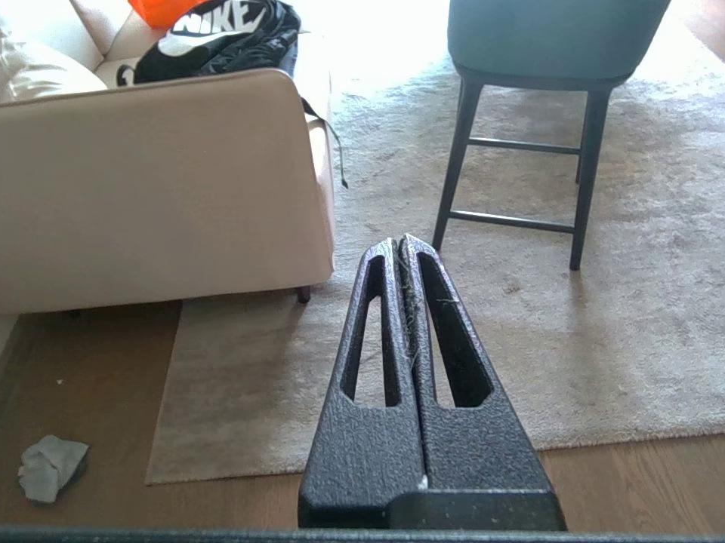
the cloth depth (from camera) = 1024 mm
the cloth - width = 118 mm
